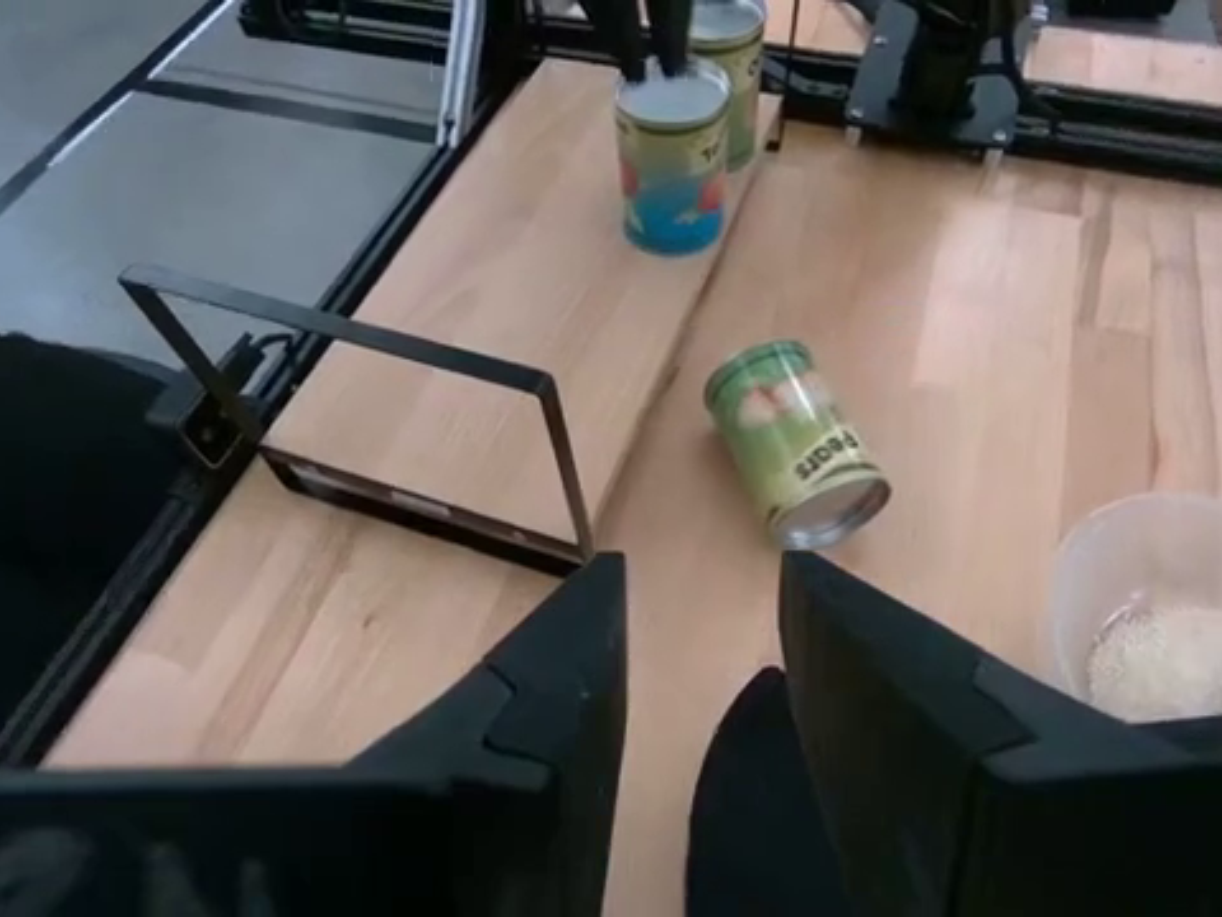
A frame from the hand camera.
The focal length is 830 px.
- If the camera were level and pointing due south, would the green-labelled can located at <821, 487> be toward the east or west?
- West.
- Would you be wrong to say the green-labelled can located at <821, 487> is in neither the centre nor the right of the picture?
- Yes.
